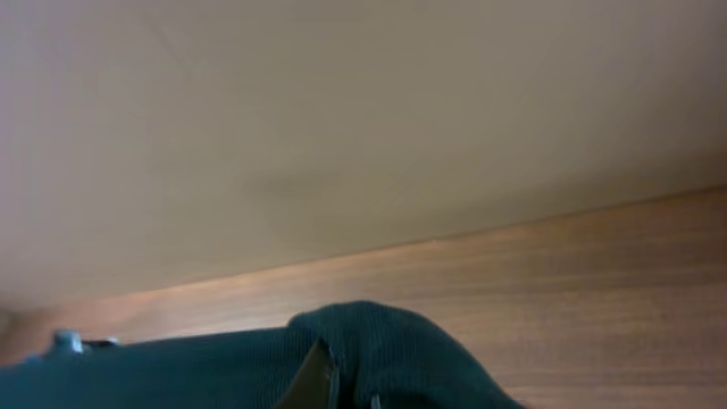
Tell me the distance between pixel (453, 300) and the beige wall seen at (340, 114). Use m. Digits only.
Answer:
0.324
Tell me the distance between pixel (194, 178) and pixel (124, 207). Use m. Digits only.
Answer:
0.144
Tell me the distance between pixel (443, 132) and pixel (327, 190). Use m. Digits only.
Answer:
0.181
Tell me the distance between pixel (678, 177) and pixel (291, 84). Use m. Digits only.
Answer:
0.538
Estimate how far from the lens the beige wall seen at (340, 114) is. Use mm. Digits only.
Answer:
419
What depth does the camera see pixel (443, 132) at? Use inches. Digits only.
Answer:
17.4
